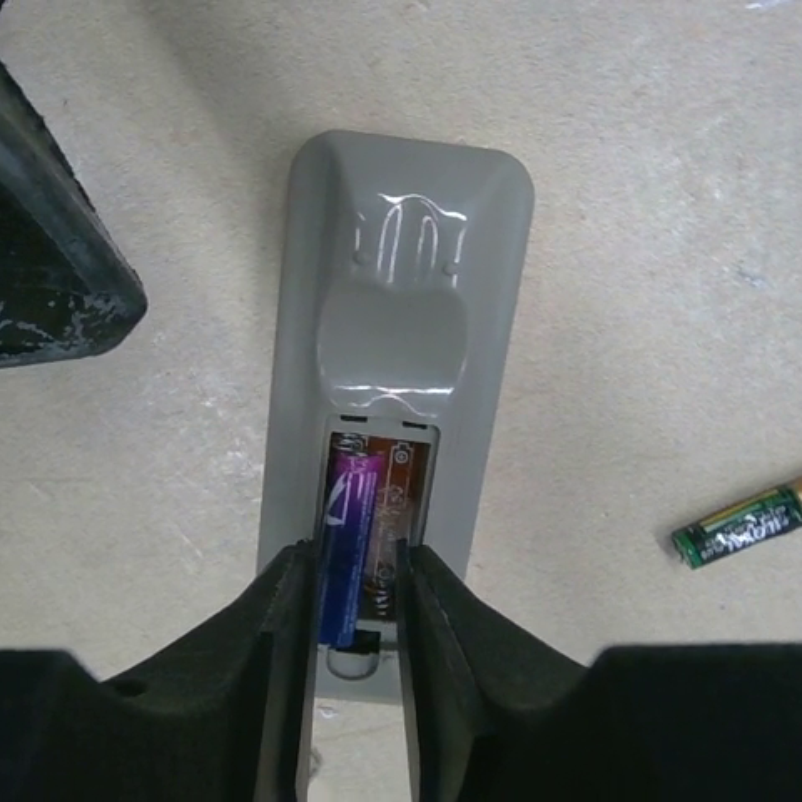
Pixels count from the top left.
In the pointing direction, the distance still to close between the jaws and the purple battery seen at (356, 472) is 1.4 centimeters.
